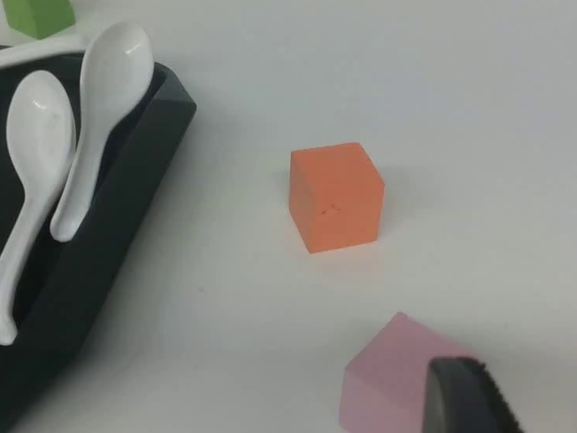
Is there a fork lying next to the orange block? No, there isn't.
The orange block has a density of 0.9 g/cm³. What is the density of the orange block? 0.9 g/cm³
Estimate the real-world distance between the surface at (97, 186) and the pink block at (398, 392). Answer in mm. A straight line from the surface at (97, 186) to the pink block at (398, 392) would be 179 mm long.
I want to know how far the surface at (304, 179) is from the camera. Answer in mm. In camera coordinates, the surface at (304, 179) has a depth of 309 mm.
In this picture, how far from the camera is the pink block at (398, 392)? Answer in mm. The range from the camera to the pink block at (398, 392) is 226 mm.
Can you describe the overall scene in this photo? A pale tabletop holds an orange block and a pink block, with part of a green block at the top left. On the left is a black tray with white spoons in it. A dark gripper part shows at the bottom right, overlapping the pink block.
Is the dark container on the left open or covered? Open
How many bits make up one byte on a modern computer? Eight
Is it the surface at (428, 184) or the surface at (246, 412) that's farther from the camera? As for the surface at (428, 184) and the surface at (246, 412), the farther away is the surface at (428, 184).
